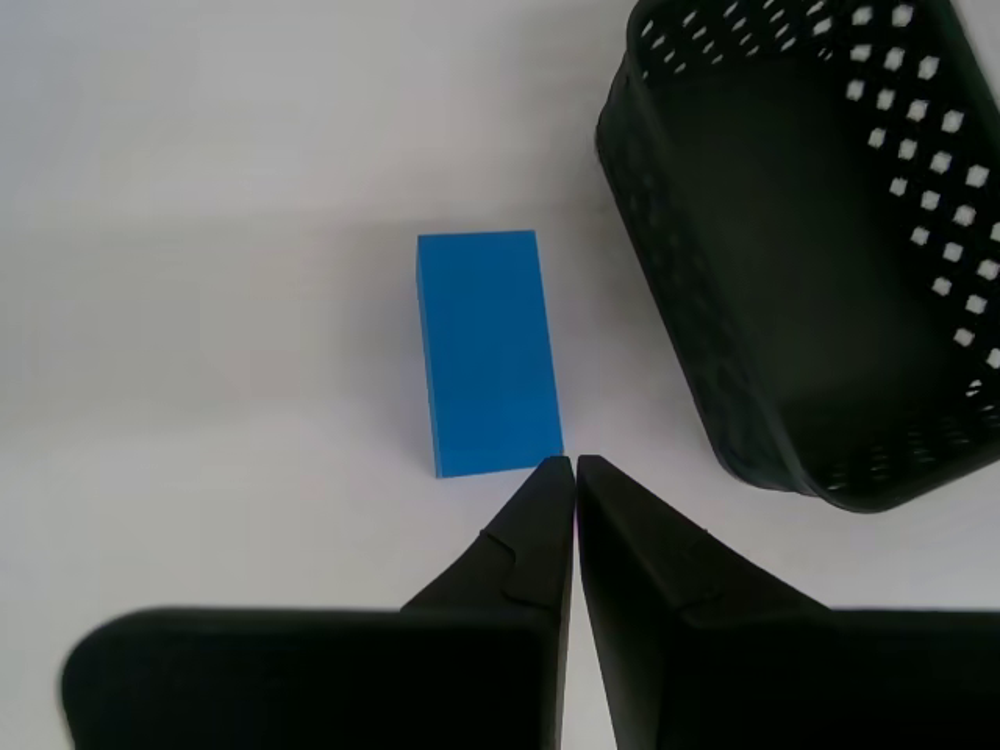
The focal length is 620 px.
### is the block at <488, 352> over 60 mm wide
no

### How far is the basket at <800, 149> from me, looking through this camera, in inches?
Roughly 11.0 in from the viewpoint.

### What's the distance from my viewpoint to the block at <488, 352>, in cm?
It's 20.2 cm away.

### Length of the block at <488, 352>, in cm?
Roughly 7.9 cm.

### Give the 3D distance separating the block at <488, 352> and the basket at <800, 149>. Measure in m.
Roughly 0.187 m in a straight line.

